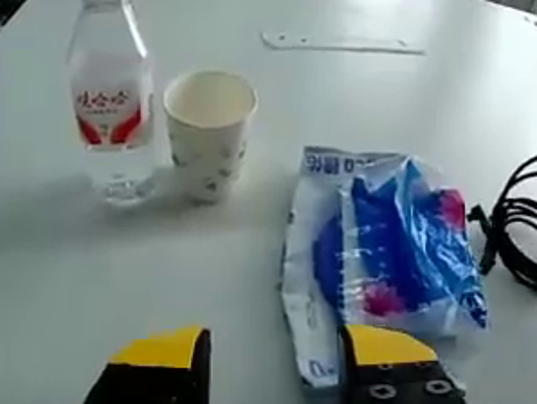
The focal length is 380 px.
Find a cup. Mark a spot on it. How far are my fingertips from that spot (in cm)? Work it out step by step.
Where the fingertips would meet: at (267, 310), depth ≈ 12.4 cm
Cup: at (209, 103), depth ≈ 29.2 cm
Ahead = object depth − fingertip depth = 29.2 − 12.4 = 16.8 cm
Right of the fingertips ≈ -4.8 cm
Down from the fingertips ≈ -9.7 cm
Straight-line distance = √(ahead² + right² + down²) = √(16.8² + (-4.8)² + (-9.7)²) = 20.0 cm
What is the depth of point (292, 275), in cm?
24.0
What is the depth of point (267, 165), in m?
0.34
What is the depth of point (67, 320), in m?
0.20
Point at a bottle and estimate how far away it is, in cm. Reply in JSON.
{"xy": [109, 62], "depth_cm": 20.2}
